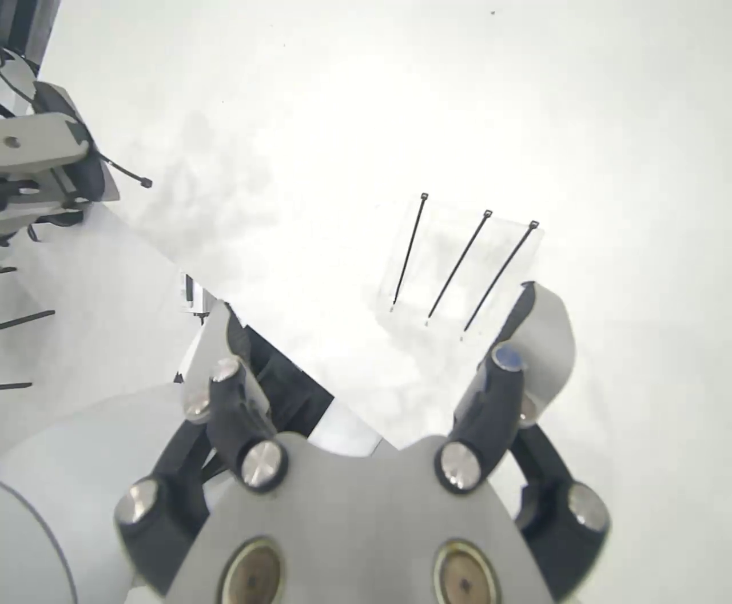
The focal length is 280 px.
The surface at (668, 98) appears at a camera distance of 180 millimetres.
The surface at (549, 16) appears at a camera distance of 199 millimetres.
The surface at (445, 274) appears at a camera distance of 224 millimetres.
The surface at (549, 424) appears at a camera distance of 205 millimetres.
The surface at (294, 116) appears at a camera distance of 264 millimetres.
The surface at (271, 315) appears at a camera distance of 272 millimetres.
